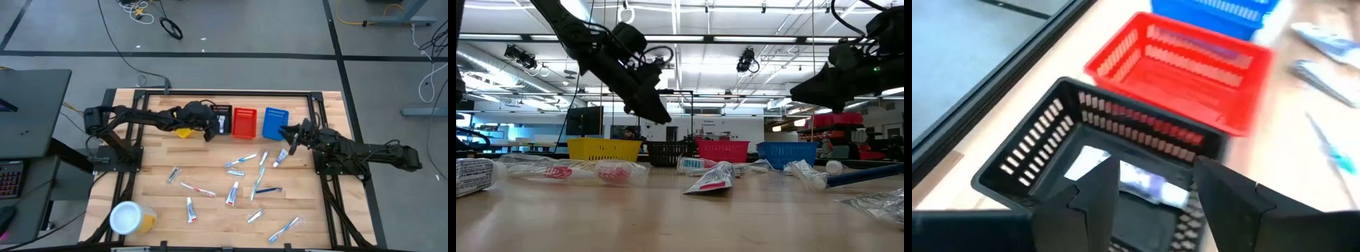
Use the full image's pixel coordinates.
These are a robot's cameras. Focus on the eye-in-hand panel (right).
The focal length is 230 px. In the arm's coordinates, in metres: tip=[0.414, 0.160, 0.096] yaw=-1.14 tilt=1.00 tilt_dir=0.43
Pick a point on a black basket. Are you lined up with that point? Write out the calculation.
Black basket: pixel (1045, 147)
Spot straight below the gripper: (1152, 221)
Error right in the picture ≈ -0.094 m
Error up in the picture ≈ 0.057 m
Picture right, in the arm's axes = (cos(yaw), sin(yaw)) = (cos(-1.14), sin(-1.14)) = (0.418, -0.909)
Picture up, in the arm's axes = (-sin(yaw), cos(yaw)) = (0.909, 0.418)
Move = error right × picture right + error up × picture up = -0.094 × (0.418, -0.909) + 0.057 × (0.909, 0.418) = (0.013, 0.109) m
Goal = tip + move = (0.414, 0.160) + (0.013, 0.109) = (0.427, 0.269) m
Length of the move = √(0.013² + 0.109²) = 0.110 m
Lined up (within 0.02 m)? 0.110 ≥ 0.02, so no
